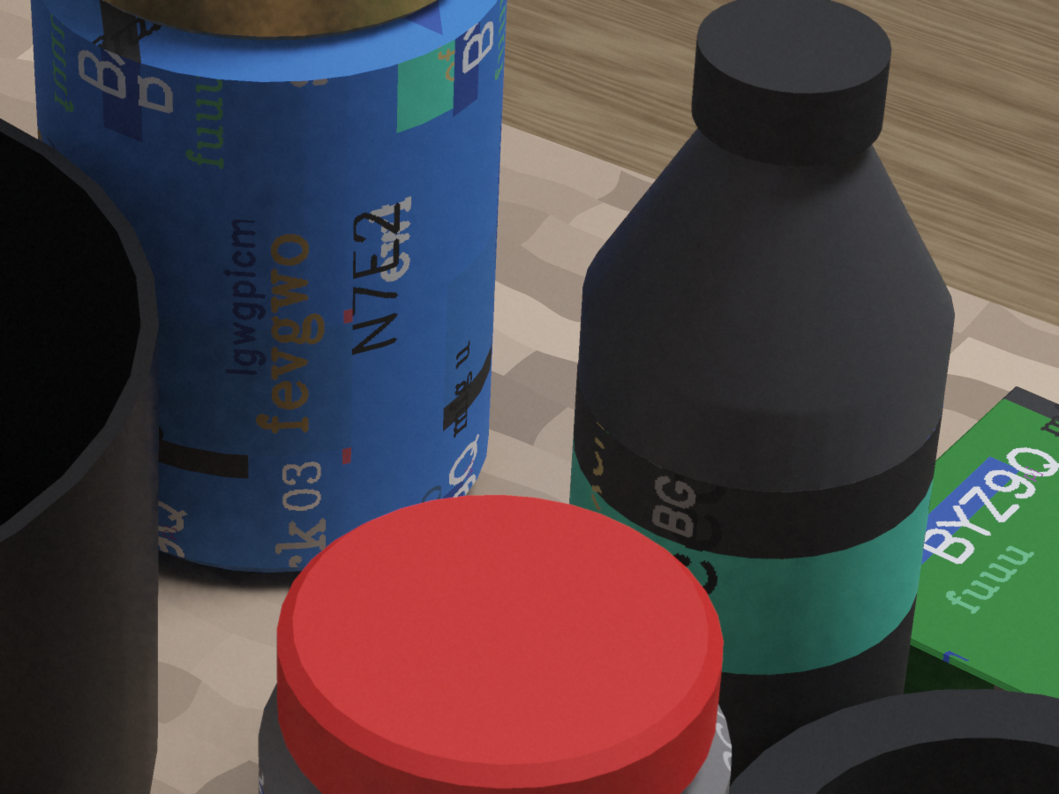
Distance from the bottle at [774, 368] to the spot at pixel [122, 406]? Report lengths in cm. Return JSON. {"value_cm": 10.6}
From the camera's point of view, is the spot at pixel [95, 385] or the bottle at [774, 368] farther away? Return JSON. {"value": "spot at pixel [95, 385]"}
Work out how much farther the spot at pixel [198, 644] lies from the camera than the spot at pixel [483, 774] does. Report lengths in cm. Return JSON. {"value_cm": 24.2}
